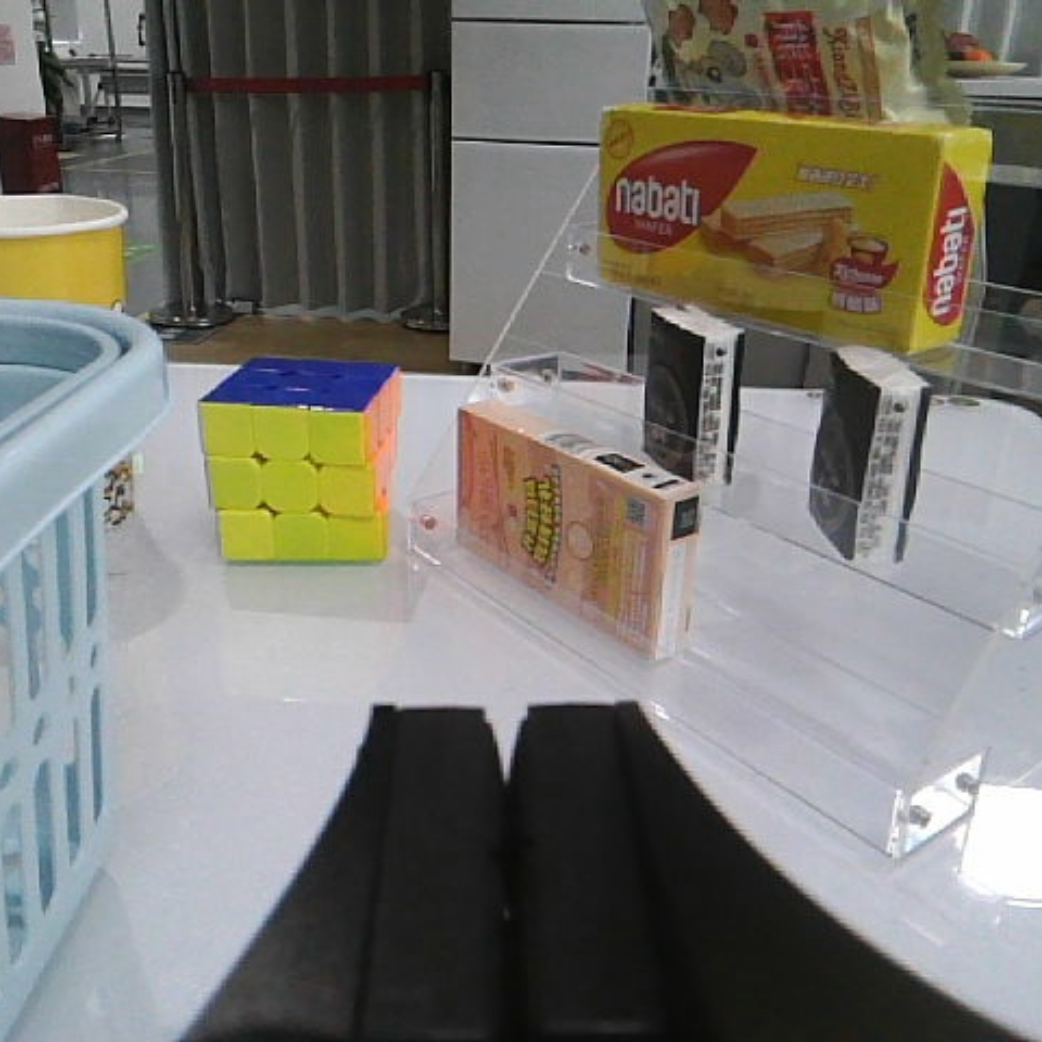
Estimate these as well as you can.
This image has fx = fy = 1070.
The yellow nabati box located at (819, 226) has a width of 9.1 centimeters.
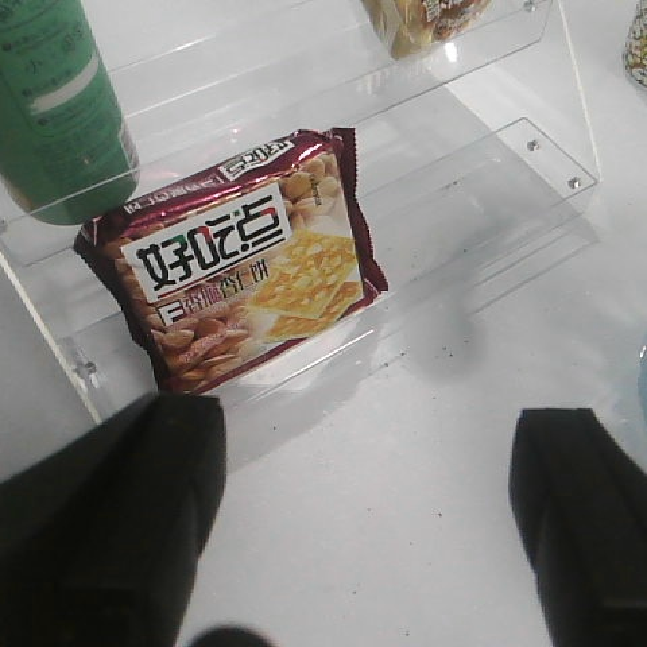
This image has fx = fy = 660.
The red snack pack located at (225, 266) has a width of 13.6 centimeters.
